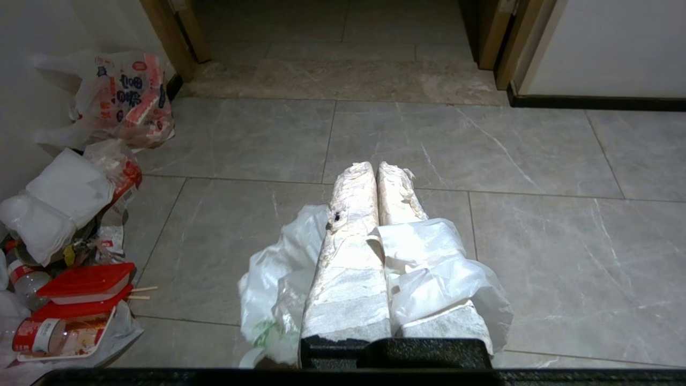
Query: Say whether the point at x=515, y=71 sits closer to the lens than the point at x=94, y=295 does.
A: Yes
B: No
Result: B
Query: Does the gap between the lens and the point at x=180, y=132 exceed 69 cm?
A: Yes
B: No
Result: A
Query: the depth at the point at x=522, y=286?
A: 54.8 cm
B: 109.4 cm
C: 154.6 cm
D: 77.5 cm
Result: D
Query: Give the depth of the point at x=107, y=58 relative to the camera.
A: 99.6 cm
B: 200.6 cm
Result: A
